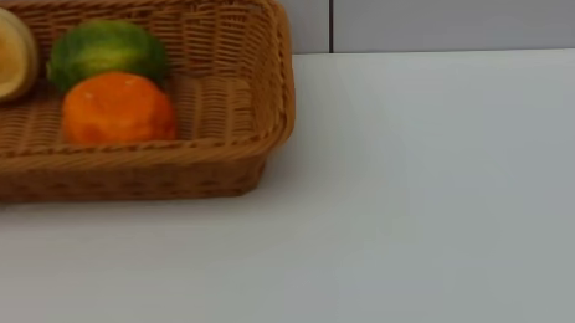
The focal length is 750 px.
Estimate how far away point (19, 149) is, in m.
0.473
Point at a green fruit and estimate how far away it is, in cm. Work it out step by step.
Location: (107, 51)
Endpoints: (48, 58), (164, 48)
Size in the image = sqrt((164 - 48)^2 + (58 - 48)^2) = 116 px
Real size ≈ 8.3 cm
Depth = focal length * real size / size in the image = 750 * 8.3 / 116 = 53.7 cm
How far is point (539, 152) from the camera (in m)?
0.589
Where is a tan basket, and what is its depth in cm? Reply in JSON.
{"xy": [154, 167], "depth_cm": 47.7}
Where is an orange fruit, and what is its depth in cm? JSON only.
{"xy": [117, 109], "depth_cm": 50.1}
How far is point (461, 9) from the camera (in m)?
0.658
